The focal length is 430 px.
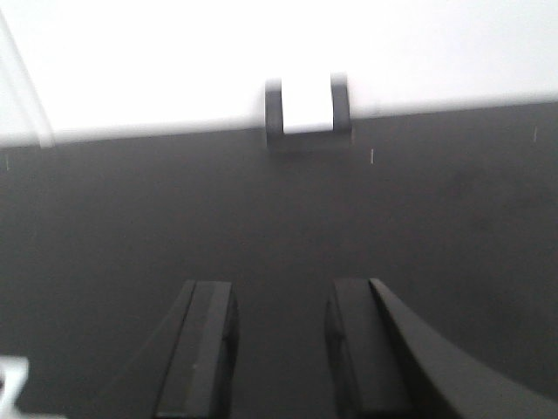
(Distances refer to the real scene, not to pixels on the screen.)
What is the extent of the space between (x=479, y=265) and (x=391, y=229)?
4.24 inches

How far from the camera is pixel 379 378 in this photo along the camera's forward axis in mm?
81

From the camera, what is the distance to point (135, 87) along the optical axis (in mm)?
783

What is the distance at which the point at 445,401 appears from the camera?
6.6 cm

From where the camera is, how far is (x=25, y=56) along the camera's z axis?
75.1 cm

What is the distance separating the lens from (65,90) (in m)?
0.788

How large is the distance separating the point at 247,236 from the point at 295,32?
14.57 inches

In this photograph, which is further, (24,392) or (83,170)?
(83,170)

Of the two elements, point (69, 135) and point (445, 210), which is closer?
point (445, 210)

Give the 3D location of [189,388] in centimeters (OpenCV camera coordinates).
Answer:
(-1.6, 3.4, 7.6)

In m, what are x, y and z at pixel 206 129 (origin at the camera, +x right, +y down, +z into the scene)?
(-0.136, -0.123, 0.805)

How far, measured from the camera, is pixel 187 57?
74.8cm

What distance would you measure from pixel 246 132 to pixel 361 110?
0.216 m

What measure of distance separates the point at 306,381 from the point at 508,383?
0.346 m

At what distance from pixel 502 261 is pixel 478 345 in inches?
4.74

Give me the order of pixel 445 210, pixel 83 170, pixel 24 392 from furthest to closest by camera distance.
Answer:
pixel 83 170 > pixel 445 210 > pixel 24 392

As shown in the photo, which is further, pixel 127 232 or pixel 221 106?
pixel 221 106

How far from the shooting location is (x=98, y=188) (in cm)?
68.1

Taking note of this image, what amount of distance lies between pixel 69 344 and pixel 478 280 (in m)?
0.432

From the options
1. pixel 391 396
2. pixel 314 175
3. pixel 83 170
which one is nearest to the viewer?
pixel 391 396

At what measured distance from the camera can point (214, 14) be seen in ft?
2.314

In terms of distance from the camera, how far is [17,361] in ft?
1.429

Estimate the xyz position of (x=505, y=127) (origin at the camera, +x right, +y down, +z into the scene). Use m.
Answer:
(0.367, -0.110, 0.707)
